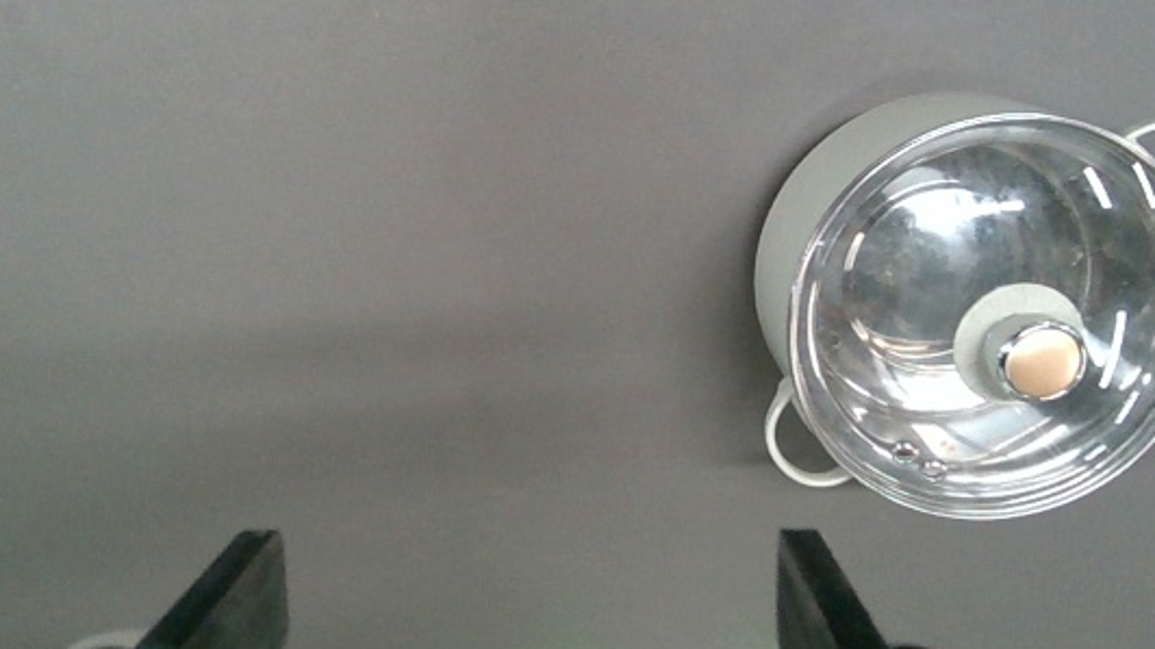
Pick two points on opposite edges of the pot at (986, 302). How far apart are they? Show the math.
Actual size ≈ 24.2 cm
Opposite edges: (958, 515), (1008, 101)
Size in pixels = √((1008 − 958)² + (515 − 101)²) = 417 px
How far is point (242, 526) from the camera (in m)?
0.689
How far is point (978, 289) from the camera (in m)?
0.546
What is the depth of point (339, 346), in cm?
64.5
